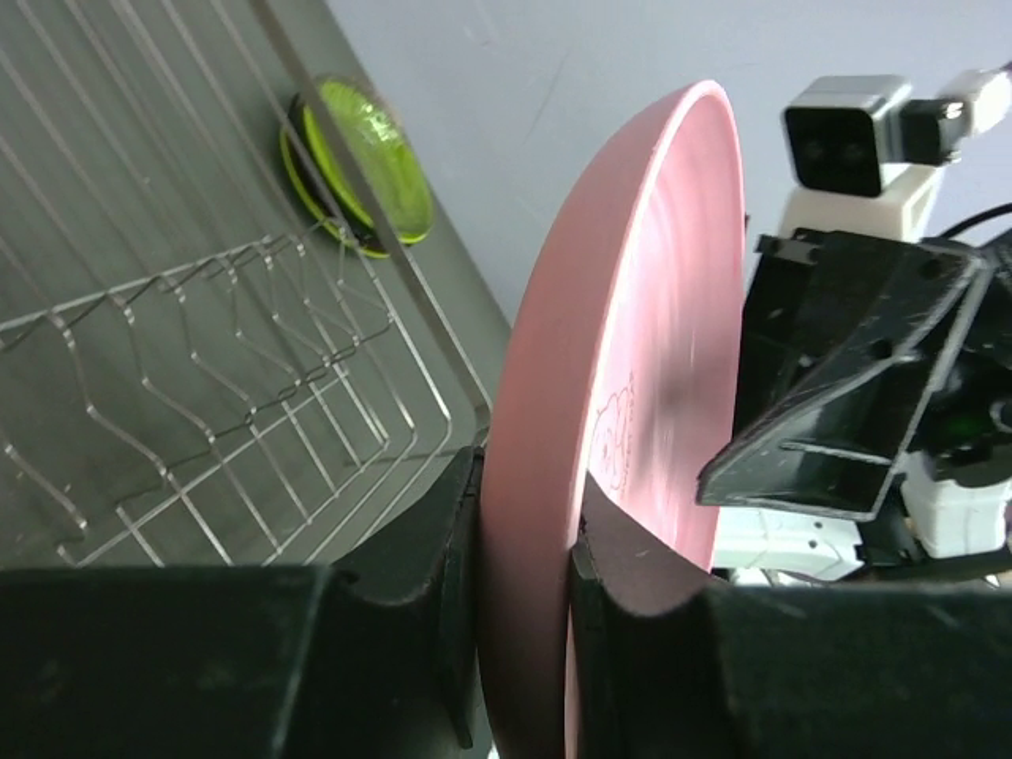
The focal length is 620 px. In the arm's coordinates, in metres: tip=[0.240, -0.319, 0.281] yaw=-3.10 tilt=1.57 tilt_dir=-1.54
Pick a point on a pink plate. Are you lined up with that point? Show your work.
Pink plate: at (617, 388)
Going straight down, the gripper lands at: (32, 645)
Offset right in the image ≈ 0.039 m
Offset up in the image ≈ 0.043 m
Image right, in the arm's axes = (cos(yaw), sin(yaw)) = (cos(-3.10), sin(-3.10)) = (-0.999, -0.042)
Image up, in the arm's axes = (-sin(yaw), cos(yaw)) = (0.042, -0.999)
Move = offset right · image right + offset up · image up = 0.039 · (-0.999, -0.042) + 0.043 · (0.042, -0.999) = (-0.037, -0.045) m
Target = tip + move = (0.240, -0.319) + (-0.037, -0.045) = (0.203, -0.364) m
Length of the move = √((-0.037)² + (-0.045)²) = 0.058 m
Lined up (within 0.02 m)? 0.058 ≥ 0.02, so no
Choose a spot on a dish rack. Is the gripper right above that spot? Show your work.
Dish rack: at (223, 394)
Going straight down, the gripper lands at: (32, 645)
Offset right in the image ≈ 0.036 m
Offset up in the image ≈ 0.162 m
Image right, in the arm's axes = (cos(yaw), sin(yaw)) = (cos(-3.10), sin(-3.10)) = (-0.999, -0.042)
Image up, in the arm's axes = (-sin(yaw), cos(yaw)) = (0.042, -0.999)
Move = offset right · image right + offset up · image up = 0.036 · (-0.999, -0.042) + 0.162 · (0.042, -0.999) = (-0.029, -0.163) m
Target = tip + move = (0.240, -0.319) + (-0.029, -0.163) = (0.211, -0.482) m
Length of the move = √((-0.029)² + (-0.163)²) = 0.166 m
Lined up (within 0.02 m)? 0.166 ≥ 0.02, so no
